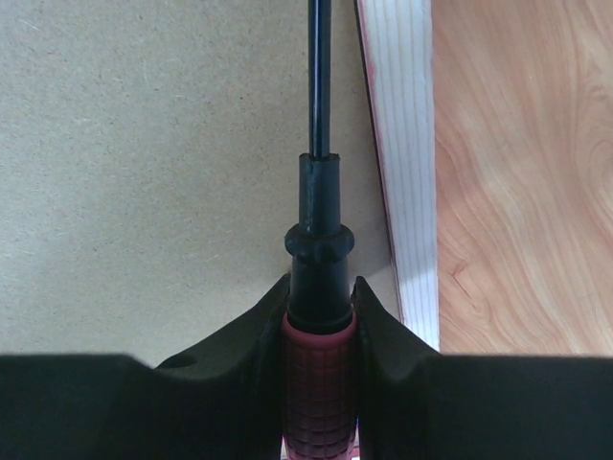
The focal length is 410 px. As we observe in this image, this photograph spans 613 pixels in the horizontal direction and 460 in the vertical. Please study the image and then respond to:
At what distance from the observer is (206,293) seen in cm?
15.5

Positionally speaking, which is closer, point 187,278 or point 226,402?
point 226,402

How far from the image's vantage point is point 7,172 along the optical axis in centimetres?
11.6

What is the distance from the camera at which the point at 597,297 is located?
0.626 ft

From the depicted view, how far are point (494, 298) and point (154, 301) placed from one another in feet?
0.48

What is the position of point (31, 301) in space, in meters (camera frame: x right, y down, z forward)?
(-0.096, 0.025, 0.153)

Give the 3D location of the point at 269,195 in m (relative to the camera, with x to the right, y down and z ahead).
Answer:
(-0.011, -0.011, 0.127)

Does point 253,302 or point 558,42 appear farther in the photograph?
point 253,302

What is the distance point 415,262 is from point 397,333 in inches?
2.74

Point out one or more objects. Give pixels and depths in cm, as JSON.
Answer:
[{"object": "black-shafted screwdriver", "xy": [320, 219], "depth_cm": 9.6}]

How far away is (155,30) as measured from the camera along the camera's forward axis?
0.09 metres

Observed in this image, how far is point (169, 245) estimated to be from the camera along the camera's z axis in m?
0.14

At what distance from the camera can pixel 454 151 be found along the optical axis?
131 mm

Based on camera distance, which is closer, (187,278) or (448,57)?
(448,57)

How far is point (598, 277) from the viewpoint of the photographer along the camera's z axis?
0.18m

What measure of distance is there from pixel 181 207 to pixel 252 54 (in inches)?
2.02

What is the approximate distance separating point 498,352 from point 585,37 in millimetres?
169

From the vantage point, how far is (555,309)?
0.20 m
